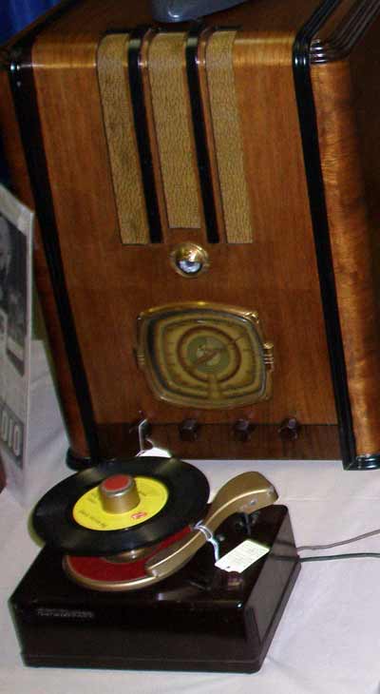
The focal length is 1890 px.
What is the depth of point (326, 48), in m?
1.89
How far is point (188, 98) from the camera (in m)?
1.96
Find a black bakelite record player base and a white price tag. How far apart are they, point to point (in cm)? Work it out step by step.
Black bakelite record player base: at (164, 608), depth ≈ 178.0 cm
White price tag: at (242, 556), depth ≈ 182.2 cm
Offset in the image plane ≈ 8.7 cm
Depth offset = 182.2 - 178.0 = 4.2 cm
Total distance = √(offset in the image plane² + depth offset²) = √(8.7² + 4.2²) = 9.7 cm
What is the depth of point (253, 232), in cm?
200.9
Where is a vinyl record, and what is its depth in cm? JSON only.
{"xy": [142, 530], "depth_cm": 178.4}
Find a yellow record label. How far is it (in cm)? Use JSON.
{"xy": [121, 521], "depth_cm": 180.7}
